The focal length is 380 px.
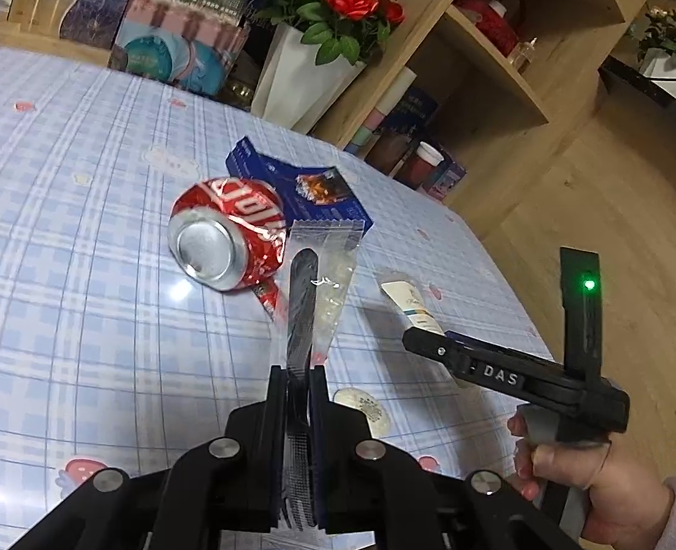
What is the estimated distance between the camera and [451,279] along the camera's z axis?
0.589 metres

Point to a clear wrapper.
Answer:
(325, 270)

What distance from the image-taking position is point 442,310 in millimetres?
492

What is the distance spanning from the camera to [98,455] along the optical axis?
15.0 cm

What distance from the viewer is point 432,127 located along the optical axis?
1.068m

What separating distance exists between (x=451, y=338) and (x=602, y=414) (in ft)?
0.399

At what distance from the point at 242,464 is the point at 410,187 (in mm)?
849

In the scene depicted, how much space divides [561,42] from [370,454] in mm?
1083

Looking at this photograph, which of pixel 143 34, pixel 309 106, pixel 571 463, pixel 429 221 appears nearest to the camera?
pixel 571 463

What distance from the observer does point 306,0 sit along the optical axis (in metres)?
0.470

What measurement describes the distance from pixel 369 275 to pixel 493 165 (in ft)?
2.114

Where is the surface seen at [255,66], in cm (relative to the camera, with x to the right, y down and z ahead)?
(-17.3, -47.2, 74.4)

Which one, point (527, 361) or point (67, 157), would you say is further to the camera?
point (67, 157)

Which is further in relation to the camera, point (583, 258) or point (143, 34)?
point (143, 34)

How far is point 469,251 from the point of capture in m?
0.763

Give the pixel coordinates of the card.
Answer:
[411,301]

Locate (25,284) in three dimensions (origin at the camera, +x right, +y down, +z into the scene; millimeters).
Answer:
(-196, 6, 179)

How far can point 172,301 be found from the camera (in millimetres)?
249

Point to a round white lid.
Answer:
(362, 405)

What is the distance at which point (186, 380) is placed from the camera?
0.707 ft
